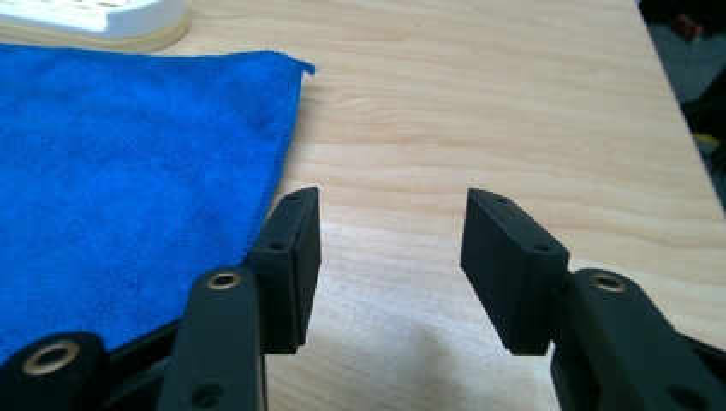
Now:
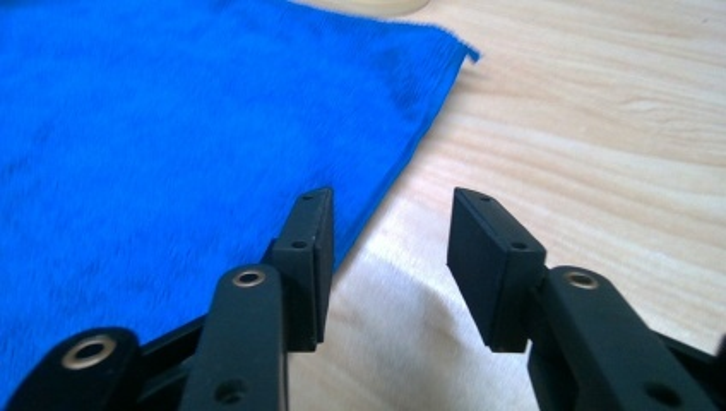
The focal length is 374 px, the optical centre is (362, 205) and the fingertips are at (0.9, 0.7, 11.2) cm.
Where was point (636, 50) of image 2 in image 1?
[358, 56]
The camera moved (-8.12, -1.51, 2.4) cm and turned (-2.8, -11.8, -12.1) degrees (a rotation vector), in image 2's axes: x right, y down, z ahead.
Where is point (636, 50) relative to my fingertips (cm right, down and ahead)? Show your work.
Match in image 1: (358, 56)
Lens distortion: small
With the camera's turn undone = (358, 56) rotated by (2.8, 11.8, 12.1) degrees = (471, 41)
Disparity in x = 471 − 636 = -165 px
Pixels from centre = 471 − 362 = 109 px
Depth = (focal length × move right − pixels from centre × move ahead) / disparity = (374 × (-8.12) − 109 × 2.4) / (-165) = (-3036.88 − 261.6) / (-165) = -3298.48 / (-165) = 20.0 cm
Right of the camera ≈ 14.8 cm
Down from the camera ≈ -8.4 cm
Offset = (right, down, depth) − fingertips = (14.8, -8.4, 20.0) − (0.9, 0.7, 11.2) = (13.9, -9.1, 8.8) cm
Is that point where the fingertips would close? no
